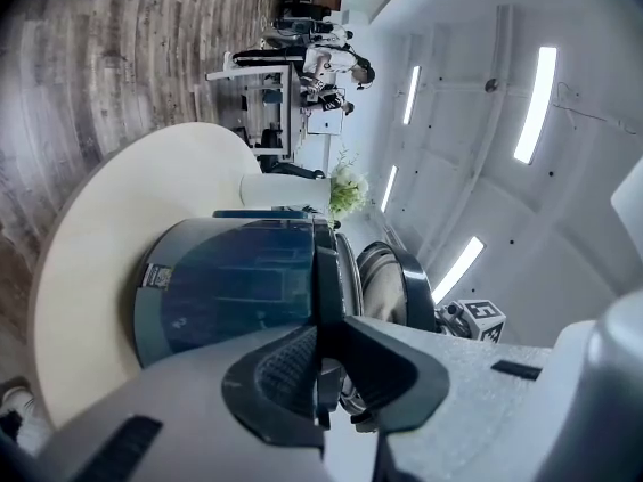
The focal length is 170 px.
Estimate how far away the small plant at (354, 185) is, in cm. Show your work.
Real span ~ 9.6 cm
Endpoints: (331, 185), (367, 185)
Apparent span = 367 - 331 = 36 px
Depth = focal length * real span / apparent span = 170 * 9.6 / 36 = 45.3 cm
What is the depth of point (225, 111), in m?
1.474
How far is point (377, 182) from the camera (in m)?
5.455
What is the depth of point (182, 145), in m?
0.180
